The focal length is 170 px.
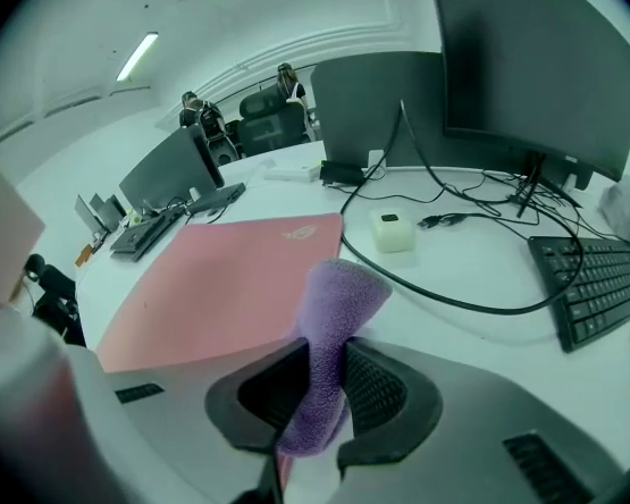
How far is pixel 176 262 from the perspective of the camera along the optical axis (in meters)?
0.302

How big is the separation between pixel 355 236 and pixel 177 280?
30.9 centimetres

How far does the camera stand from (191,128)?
398 mm

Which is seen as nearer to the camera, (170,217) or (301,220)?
(301,220)

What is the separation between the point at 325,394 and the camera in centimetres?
9.2

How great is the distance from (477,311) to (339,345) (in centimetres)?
12.7

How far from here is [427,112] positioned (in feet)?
0.781

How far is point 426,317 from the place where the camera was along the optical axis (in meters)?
0.135

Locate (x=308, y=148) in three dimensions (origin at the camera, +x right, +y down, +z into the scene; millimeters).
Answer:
(-40, -516, 781)

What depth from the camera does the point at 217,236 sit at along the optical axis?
0.329 metres

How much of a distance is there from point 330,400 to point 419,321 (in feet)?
0.332

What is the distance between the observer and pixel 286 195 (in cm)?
39.2

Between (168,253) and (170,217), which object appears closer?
(168,253)

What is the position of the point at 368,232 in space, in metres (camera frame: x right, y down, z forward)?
(0.075, -0.028, 0.235)

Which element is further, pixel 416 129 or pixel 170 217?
pixel 170 217

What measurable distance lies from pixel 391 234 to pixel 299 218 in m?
0.166

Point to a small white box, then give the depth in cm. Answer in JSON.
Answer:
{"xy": [396, 232], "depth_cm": 18.3}

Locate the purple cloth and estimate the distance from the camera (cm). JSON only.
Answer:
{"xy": [336, 295], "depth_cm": 9.9}

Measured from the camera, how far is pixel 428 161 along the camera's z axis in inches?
12.15
